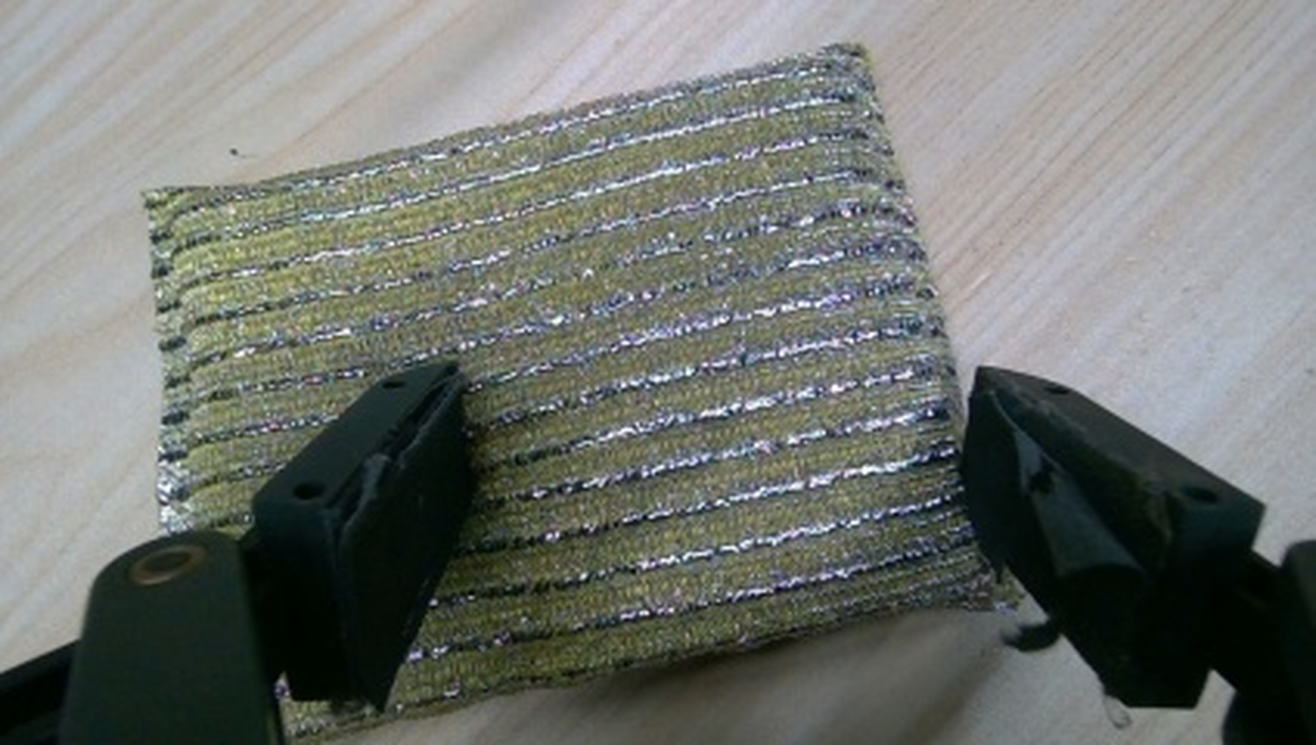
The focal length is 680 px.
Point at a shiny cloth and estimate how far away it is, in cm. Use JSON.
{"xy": [647, 249], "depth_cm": 11.2}
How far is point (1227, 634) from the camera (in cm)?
6.1
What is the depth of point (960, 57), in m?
0.12
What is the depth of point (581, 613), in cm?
10.2
